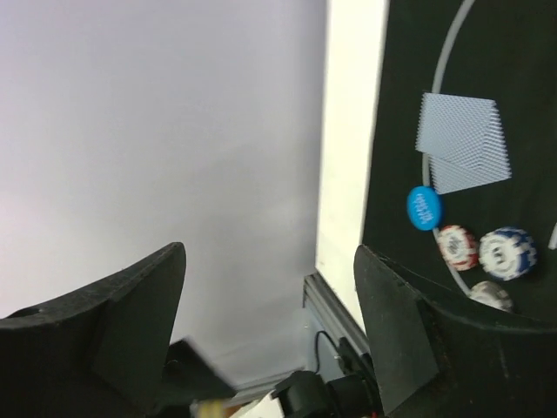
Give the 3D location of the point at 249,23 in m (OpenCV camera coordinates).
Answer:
(-0.046, -0.310, 0.575)

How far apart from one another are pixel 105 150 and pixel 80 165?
0.05 m

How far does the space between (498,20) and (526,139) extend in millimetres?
101

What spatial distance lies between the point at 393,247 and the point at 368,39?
28.0 centimetres

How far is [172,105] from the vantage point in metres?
0.59

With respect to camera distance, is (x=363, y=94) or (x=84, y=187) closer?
(x=363, y=94)

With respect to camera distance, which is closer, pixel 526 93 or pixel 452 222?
pixel 526 93

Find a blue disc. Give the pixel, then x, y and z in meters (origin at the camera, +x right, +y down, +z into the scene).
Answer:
[424, 207], at (0.164, 0.000, 0.380)

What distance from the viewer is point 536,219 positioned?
26.4 centimetres

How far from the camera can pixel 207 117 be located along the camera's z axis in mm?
609

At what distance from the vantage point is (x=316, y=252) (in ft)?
2.39

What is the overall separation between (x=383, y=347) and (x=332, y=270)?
0.56m

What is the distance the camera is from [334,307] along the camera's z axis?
0.69m

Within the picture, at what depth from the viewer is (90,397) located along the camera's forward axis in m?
0.07

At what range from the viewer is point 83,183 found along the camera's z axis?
1.924ft

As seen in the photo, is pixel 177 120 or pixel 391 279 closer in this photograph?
pixel 391 279

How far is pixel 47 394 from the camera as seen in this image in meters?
0.06

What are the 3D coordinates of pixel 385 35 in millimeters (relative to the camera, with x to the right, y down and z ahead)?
(135, -213, 419)
